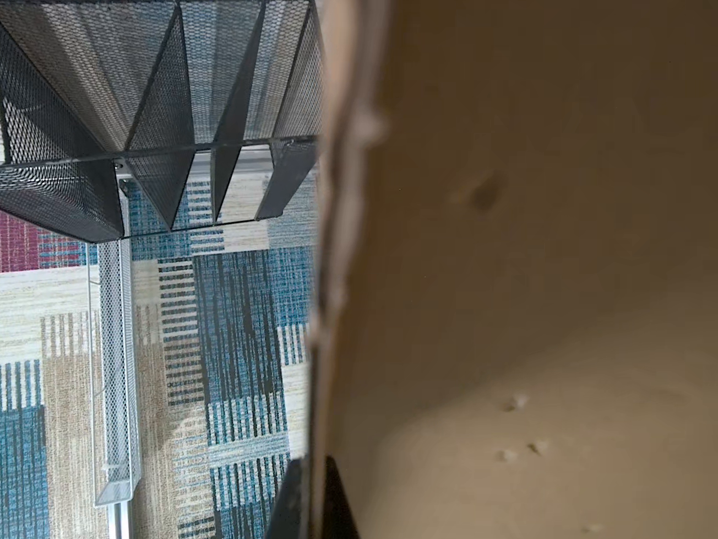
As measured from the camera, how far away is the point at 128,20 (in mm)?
353

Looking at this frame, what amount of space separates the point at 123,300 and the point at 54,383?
17.2 centimetres

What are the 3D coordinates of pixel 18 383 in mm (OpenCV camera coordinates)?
(-558, 176, 541)

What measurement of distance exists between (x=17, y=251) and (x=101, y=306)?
0.561 feet

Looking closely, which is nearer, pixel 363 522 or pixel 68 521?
pixel 363 522

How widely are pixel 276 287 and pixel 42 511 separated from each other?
505mm

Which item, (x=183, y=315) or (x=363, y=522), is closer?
(x=363, y=522)

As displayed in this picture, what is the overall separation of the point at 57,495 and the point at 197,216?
487 millimetres

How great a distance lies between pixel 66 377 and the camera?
0.56m

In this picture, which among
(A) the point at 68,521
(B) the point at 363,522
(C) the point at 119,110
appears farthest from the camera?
(A) the point at 68,521

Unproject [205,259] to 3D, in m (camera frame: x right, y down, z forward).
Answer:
(-0.289, -0.017, 0.664)

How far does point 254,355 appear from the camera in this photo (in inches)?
26.57

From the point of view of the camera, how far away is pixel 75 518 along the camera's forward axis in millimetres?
549

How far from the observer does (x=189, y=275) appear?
0.65 metres

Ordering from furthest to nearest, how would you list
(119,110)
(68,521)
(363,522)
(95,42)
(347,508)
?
(68,521) > (119,110) > (95,42) > (363,522) > (347,508)

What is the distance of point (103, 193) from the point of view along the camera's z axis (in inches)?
17.85

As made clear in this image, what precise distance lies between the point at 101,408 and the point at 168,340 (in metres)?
0.15

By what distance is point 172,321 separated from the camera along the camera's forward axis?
0.64 meters

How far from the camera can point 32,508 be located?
53.0 centimetres

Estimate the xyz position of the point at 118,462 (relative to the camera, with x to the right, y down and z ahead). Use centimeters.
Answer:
(-38.5, 28.8, 54.9)

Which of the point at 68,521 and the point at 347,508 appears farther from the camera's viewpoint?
the point at 68,521

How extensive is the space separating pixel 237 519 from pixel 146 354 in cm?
31.6

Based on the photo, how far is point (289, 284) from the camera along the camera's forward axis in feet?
2.33
